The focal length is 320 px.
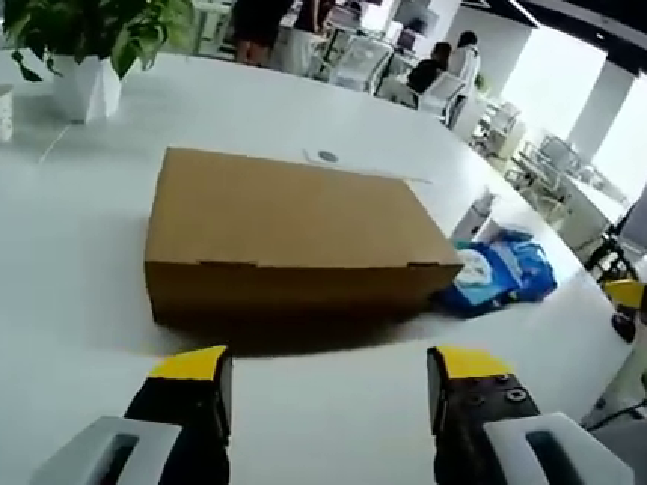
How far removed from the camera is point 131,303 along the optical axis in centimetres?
25.2

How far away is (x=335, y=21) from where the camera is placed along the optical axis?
113.74 inches

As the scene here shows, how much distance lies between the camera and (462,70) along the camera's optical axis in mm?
2723

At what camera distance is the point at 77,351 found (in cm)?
19.7

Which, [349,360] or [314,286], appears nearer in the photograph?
[314,286]

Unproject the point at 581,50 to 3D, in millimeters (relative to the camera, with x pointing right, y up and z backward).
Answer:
(4256, 3022, -3176)

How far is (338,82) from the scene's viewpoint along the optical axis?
255.0 cm

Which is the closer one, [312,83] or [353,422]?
[353,422]

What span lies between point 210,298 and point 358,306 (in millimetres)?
142

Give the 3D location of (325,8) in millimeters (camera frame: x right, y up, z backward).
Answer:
(-2, 2069, -2269)

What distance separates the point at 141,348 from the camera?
22.7 cm

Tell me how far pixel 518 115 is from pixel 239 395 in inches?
207.08

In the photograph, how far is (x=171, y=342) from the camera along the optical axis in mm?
243

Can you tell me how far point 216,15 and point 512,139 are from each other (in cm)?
431.8

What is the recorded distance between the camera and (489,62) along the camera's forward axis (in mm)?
4894

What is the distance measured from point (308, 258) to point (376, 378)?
142 millimetres

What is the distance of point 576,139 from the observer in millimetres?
3560

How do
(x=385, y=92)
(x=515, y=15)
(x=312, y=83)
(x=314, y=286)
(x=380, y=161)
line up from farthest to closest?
1. (x=515, y=15)
2. (x=385, y=92)
3. (x=312, y=83)
4. (x=380, y=161)
5. (x=314, y=286)

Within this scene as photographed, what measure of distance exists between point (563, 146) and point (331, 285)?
4.676 m

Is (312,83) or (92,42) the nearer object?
(92,42)

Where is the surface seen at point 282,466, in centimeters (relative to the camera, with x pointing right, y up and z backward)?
(-3.2, -17.4, -20.0)

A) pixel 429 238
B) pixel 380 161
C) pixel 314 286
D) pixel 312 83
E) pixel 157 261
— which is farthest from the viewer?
pixel 312 83

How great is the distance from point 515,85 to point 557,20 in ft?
5.216
